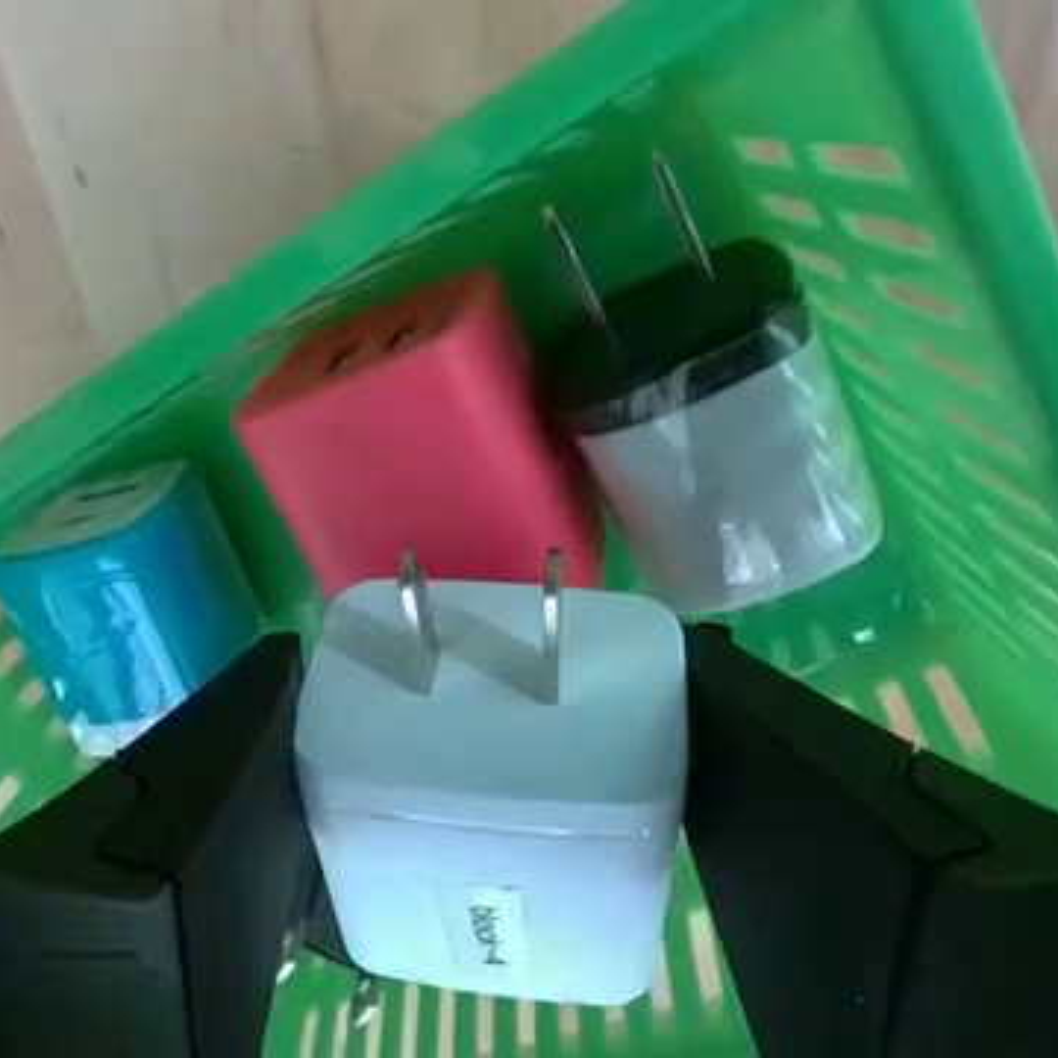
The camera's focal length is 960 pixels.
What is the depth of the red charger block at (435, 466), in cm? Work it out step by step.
Actual size ≈ 3.2 cm
Opposite edges: (291, 528), (546, 420)
Size in the image = √((546 - 291)² + (528 - 420)²) = 277 px
Distance = focal length · actual size / size in the image = 960 · 3.2 / 277 = 11.1 cm
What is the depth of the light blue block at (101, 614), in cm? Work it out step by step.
Actual size ≈ 3.1 cm
Opposite edges: (30, 651), (231, 547)
Size in the image = √((231 - 30)² + (651 - 547)²) = 226 px
Distance = focal length · actual size / size in the image = 960 · 3.1 / 226 = 13.2 cm
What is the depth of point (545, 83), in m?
0.07
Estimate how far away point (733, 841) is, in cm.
8.5
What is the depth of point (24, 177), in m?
0.14
